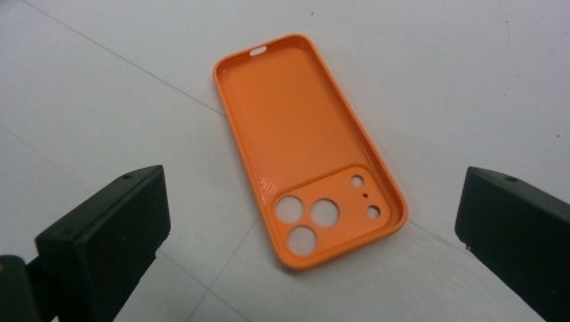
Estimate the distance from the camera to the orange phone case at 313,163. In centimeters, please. 18.3 centimeters
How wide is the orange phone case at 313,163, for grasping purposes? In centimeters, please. 7.7 centimeters
